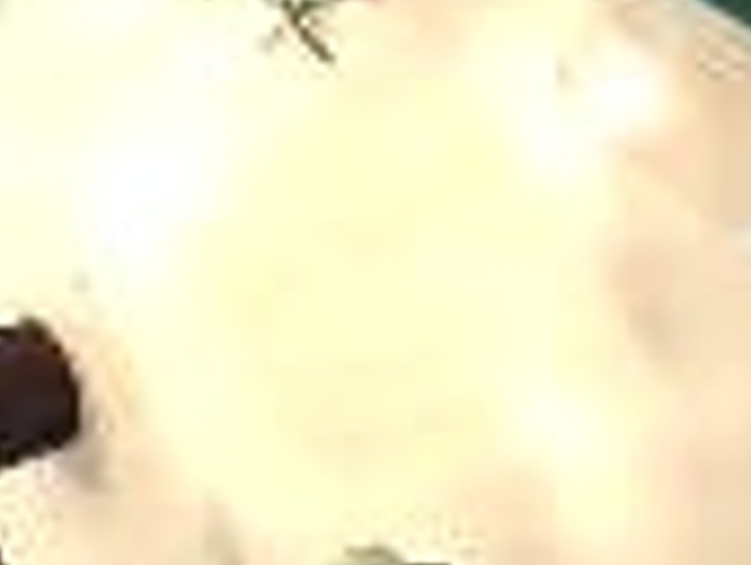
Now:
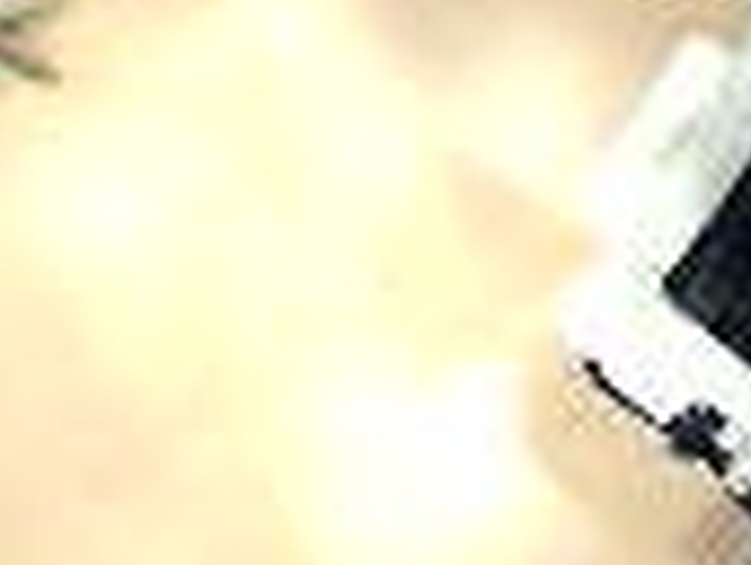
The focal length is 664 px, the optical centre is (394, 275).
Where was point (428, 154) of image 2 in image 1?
[596, 10]
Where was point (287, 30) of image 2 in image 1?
out of view
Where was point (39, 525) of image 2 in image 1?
[297, 300]
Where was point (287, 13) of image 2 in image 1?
out of view
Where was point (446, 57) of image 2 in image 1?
out of view
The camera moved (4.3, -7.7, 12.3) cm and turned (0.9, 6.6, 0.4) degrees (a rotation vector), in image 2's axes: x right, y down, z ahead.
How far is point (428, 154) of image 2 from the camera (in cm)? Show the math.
Same point in image 1: (596, 10)
Lens distortion: too large to triangulate
Estimated depth ≈ 13.1 cm
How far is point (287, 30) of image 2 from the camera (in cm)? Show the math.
Same point in image 1: out of view, so can't triangulate
Estimated depth ≈ 14.1 cm
